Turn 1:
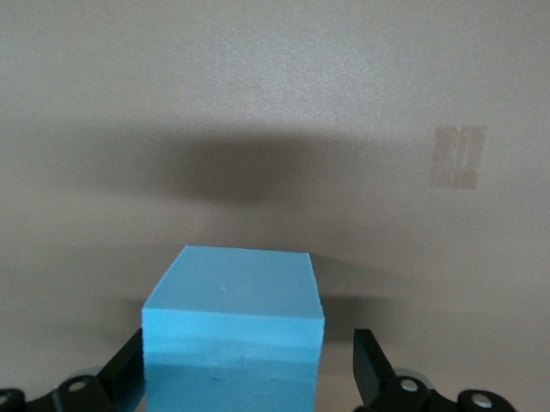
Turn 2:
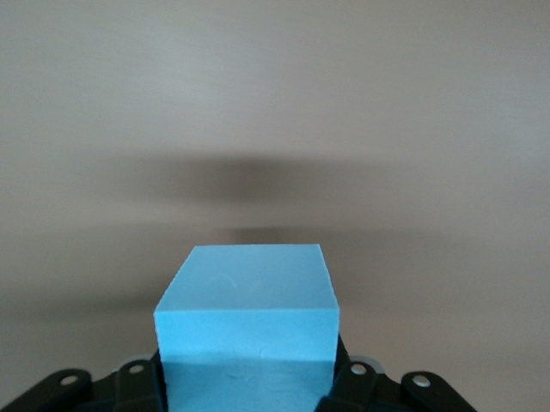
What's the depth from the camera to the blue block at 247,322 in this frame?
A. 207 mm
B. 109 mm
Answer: B
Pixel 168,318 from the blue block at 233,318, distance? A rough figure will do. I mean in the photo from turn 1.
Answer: 21 mm.
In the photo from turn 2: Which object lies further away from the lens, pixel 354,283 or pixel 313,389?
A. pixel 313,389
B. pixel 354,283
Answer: B
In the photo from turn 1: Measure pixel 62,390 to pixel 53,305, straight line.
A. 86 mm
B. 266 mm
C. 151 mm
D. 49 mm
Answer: A
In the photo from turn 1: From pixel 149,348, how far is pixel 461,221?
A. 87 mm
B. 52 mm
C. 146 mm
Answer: C
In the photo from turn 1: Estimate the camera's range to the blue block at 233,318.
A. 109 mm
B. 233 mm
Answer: A
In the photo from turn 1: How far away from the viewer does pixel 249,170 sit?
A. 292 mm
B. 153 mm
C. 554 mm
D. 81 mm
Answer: B
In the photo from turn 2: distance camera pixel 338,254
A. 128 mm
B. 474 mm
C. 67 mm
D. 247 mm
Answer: D
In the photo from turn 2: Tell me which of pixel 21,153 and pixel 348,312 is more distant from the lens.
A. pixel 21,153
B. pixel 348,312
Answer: B
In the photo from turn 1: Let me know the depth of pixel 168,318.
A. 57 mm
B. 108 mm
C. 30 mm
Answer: B
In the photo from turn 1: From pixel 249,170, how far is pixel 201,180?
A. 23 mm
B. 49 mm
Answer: A
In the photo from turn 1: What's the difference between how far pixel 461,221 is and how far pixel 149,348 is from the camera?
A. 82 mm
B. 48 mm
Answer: B
